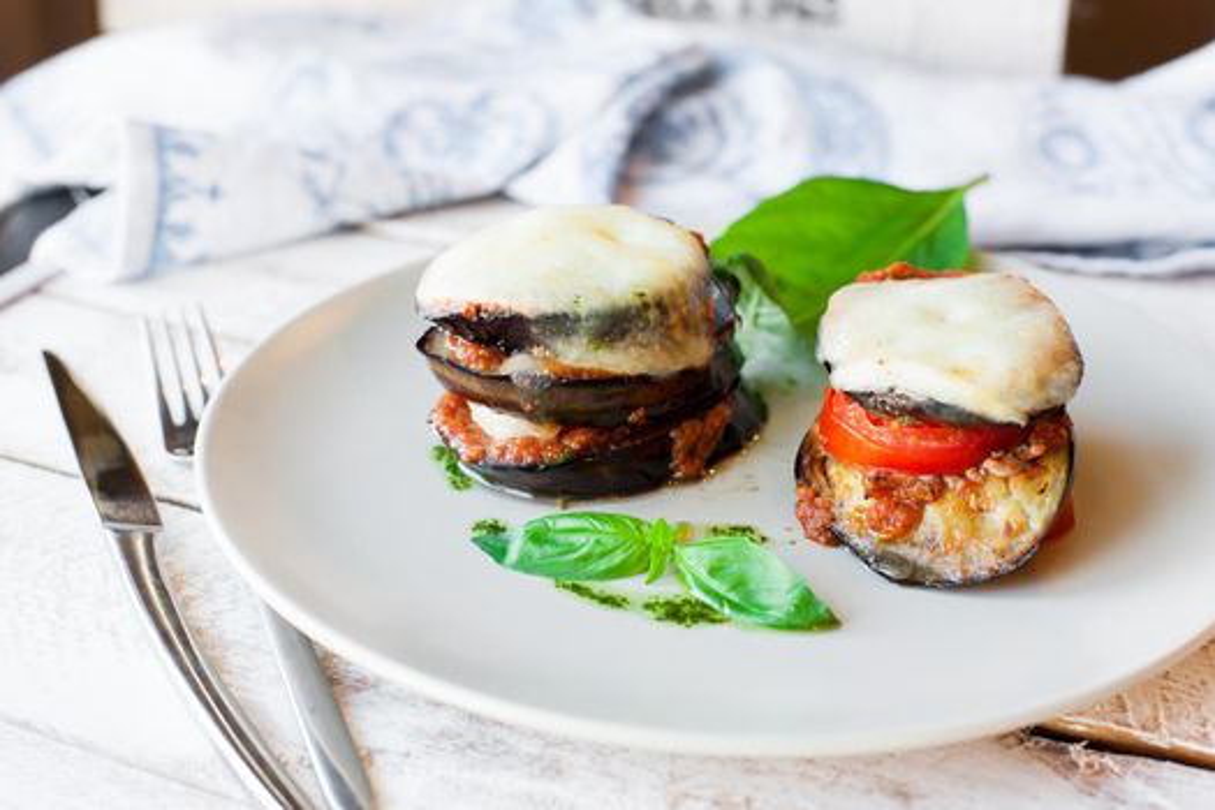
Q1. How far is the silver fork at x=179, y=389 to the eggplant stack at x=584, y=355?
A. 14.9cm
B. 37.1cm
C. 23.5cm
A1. A

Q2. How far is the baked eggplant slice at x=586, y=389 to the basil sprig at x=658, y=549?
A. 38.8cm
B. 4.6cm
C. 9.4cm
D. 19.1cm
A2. B

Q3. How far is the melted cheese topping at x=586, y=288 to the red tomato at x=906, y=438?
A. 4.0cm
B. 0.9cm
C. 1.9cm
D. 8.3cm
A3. D

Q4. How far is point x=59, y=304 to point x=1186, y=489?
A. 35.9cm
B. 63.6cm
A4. A

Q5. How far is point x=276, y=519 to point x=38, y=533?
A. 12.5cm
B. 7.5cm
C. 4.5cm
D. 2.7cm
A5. B

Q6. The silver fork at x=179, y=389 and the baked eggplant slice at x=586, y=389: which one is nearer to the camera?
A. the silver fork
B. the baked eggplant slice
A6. B

